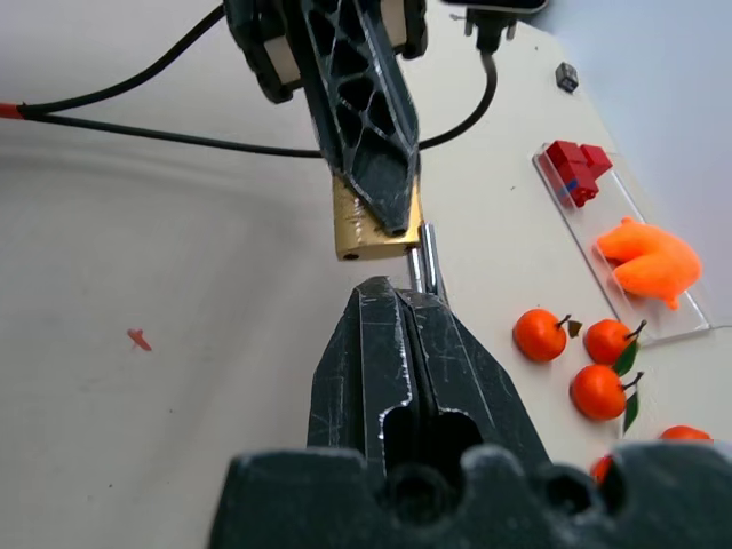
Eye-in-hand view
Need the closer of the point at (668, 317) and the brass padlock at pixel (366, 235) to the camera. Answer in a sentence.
Depth-wise, of the point at (668, 317) and the brass padlock at pixel (366, 235), the nearer is the brass padlock at pixel (366, 235).
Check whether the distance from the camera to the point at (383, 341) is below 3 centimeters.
no
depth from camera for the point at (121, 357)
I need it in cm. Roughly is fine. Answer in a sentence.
In this image, the depth of the point at (121, 357) is roughly 23 centimeters.
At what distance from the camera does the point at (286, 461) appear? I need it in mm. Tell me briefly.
The point at (286, 461) sits 49 millimeters from the camera.
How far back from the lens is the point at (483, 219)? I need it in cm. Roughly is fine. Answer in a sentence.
The distance from the camera to the point at (483, 219) is 42 centimeters.
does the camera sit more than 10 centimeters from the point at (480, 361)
no
